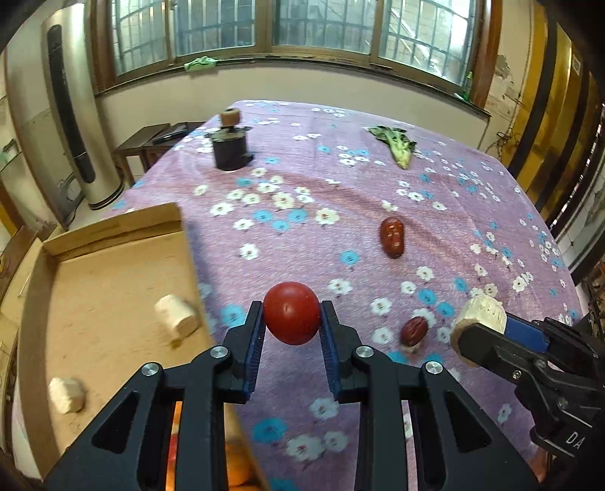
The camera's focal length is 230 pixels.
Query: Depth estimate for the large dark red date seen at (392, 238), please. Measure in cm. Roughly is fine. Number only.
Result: 24
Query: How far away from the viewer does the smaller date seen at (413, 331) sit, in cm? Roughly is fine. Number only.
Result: 17
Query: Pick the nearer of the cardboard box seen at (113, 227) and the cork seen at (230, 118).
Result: cardboard box
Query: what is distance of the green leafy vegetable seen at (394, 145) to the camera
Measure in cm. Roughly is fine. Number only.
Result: 40
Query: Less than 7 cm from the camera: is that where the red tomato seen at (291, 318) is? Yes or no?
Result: no
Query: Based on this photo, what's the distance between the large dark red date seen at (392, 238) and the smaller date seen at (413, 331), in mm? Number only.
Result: 103
